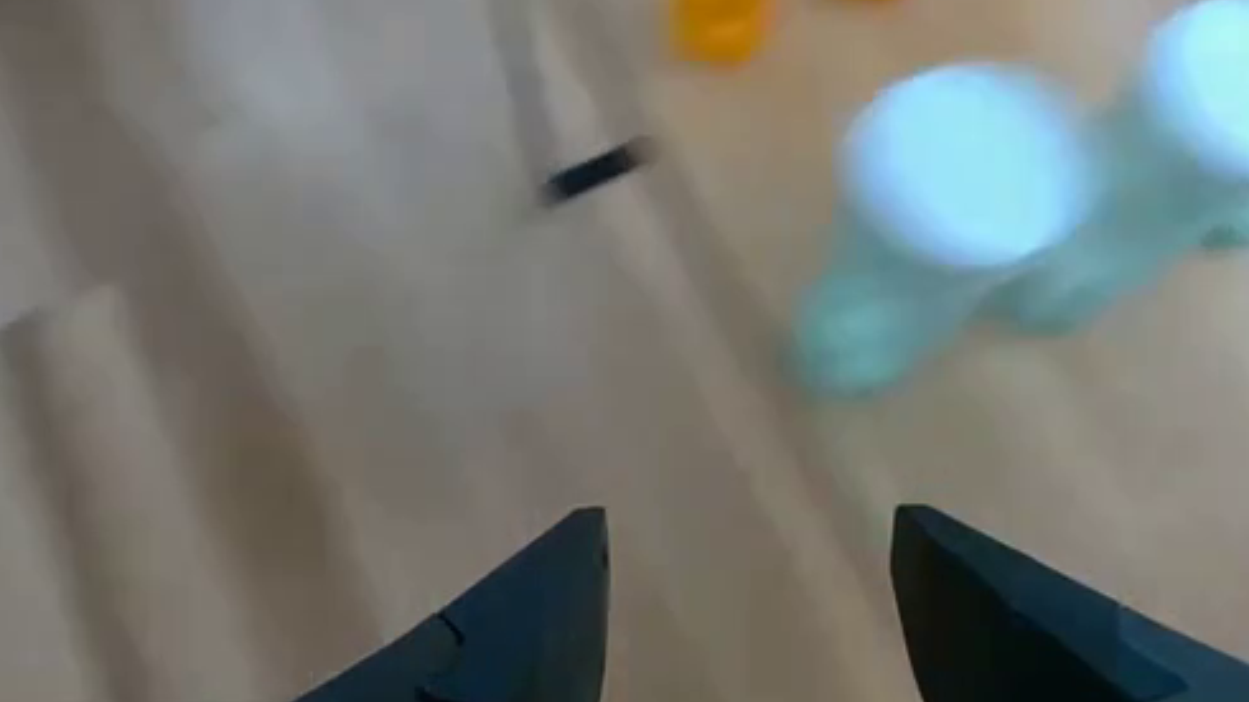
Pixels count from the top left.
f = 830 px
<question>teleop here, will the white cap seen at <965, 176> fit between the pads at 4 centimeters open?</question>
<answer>Yes</answer>
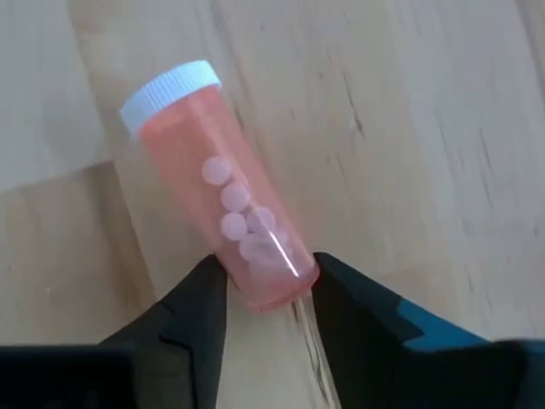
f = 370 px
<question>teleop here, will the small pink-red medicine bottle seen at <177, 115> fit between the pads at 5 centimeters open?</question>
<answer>Yes</answer>
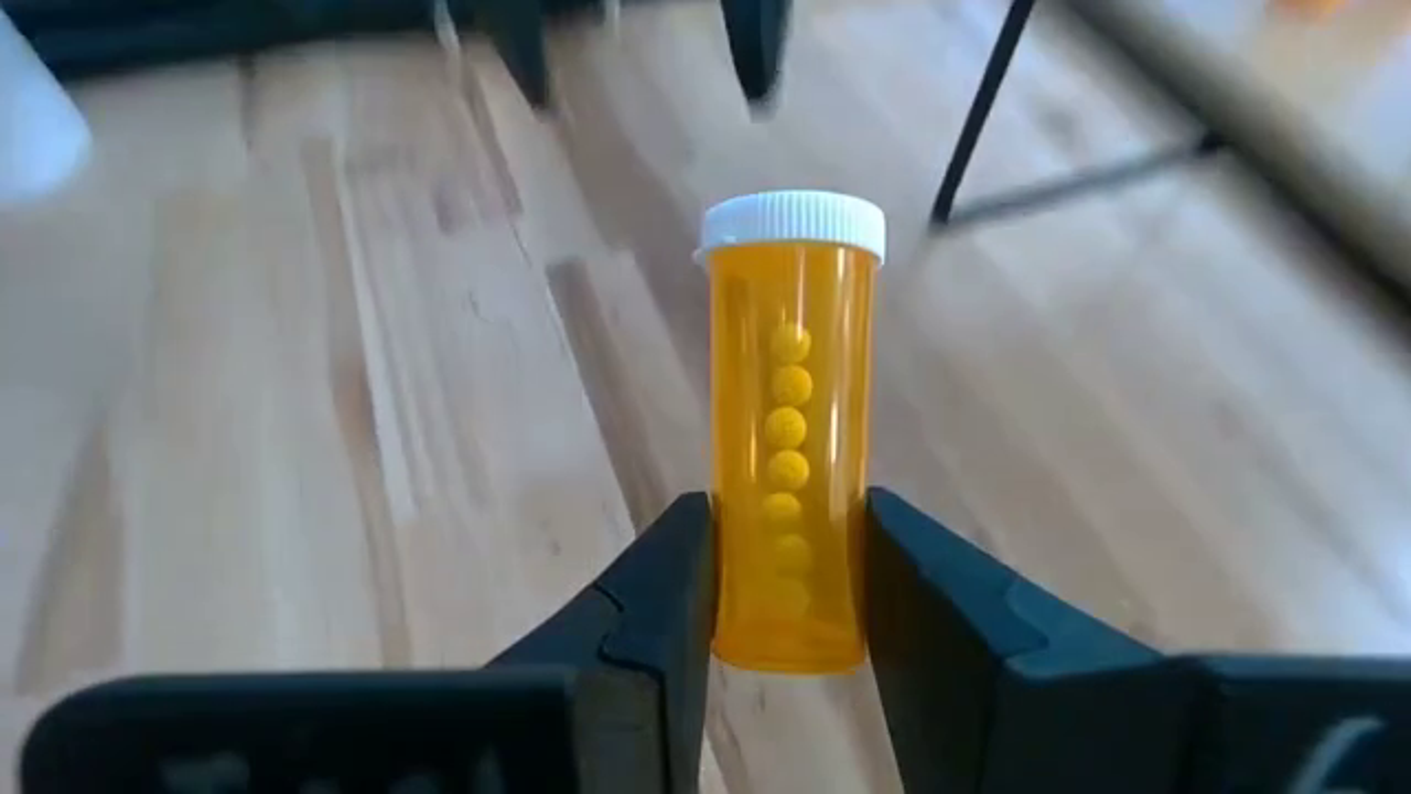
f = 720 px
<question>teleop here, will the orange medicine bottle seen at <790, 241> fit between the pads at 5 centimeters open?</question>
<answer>Yes</answer>
